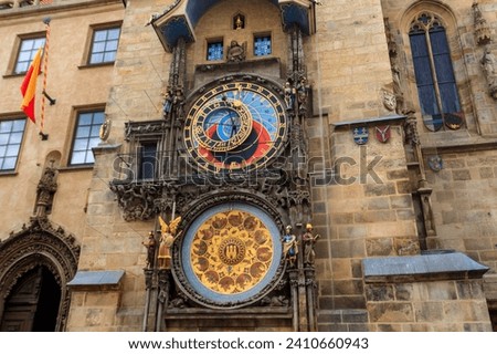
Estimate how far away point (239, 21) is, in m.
10.297
